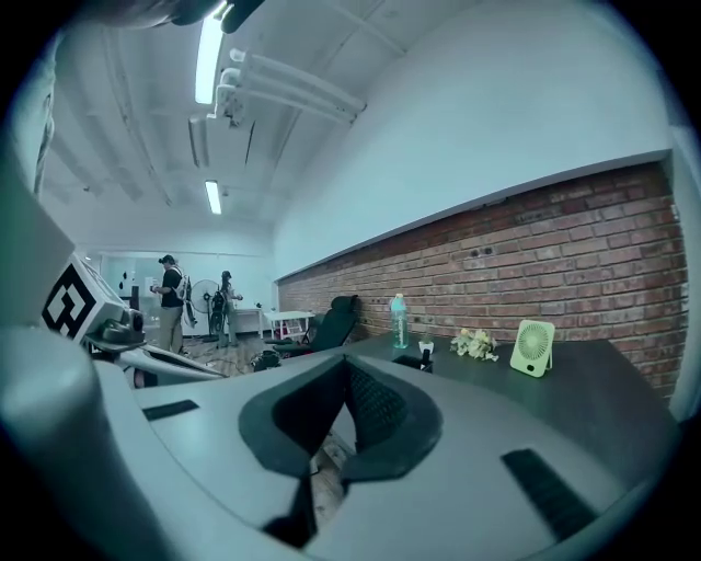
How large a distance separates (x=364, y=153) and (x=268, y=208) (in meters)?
3.433

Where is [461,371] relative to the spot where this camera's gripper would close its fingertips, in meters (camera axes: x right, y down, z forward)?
(0.392, 0.276, 0.356)

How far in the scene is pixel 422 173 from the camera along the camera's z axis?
0.843 meters

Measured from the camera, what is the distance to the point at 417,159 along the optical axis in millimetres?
855

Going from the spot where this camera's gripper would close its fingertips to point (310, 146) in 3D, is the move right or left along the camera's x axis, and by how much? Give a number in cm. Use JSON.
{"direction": "left", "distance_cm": 58.9}

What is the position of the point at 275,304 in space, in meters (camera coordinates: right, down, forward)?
(-2.140, 0.781, 4.468)

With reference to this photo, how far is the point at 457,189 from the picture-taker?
686mm

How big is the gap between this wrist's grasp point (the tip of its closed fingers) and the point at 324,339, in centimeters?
142.5

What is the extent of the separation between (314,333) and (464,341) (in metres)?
2.071

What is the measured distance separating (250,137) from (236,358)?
3294mm

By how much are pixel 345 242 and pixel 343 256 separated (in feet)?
0.994

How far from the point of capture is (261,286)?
170.41 inches

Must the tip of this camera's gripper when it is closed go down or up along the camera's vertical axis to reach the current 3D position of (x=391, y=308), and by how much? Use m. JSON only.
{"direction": "down", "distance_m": 0.112}

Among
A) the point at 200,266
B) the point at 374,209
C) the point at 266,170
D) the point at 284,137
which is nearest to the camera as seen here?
the point at 374,209

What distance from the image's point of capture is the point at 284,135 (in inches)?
73.36

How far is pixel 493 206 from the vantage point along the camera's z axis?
652 millimetres

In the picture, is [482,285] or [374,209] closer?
[482,285]

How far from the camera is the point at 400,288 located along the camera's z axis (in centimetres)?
116.7

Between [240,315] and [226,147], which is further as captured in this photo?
[240,315]

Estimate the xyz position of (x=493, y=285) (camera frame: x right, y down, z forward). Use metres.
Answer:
(0.713, 0.043, 0.674)

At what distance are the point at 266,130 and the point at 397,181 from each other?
2174mm

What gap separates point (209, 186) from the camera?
2.196 m

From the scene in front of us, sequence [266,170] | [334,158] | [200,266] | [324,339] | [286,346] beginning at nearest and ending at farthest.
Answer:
1. [286,346]
2. [324,339]
3. [334,158]
4. [266,170]
5. [200,266]

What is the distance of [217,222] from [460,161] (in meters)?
5.378

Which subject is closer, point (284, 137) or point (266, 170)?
point (284, 137)

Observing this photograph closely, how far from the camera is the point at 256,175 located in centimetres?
264.8

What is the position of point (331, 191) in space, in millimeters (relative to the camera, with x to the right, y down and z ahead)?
(-212, -959, 1726)
